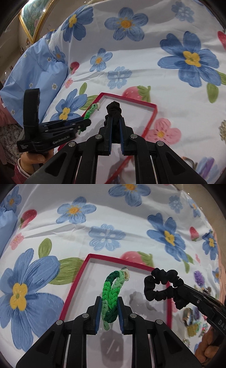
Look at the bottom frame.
The actual distance between the red-rimmed box located at (73,289) and the white bedsheet located at (127,219) is close to 29 cm.
Relative to the camera, the white bedsheet located at (127,219) sits at a depth of 27 cm.
From the viewpoint of this photo, the red-rimmed box located at (73,289) is 16 cm away.
The camera is separated from the surface at (166,266) by 23 cm.
The surface at (68,329) sits 6 cm from the camera.
The scene depth at the surface at (161,214) is 26 cm.
The distance between the lens and the surface at (101,251) is 23 cm.
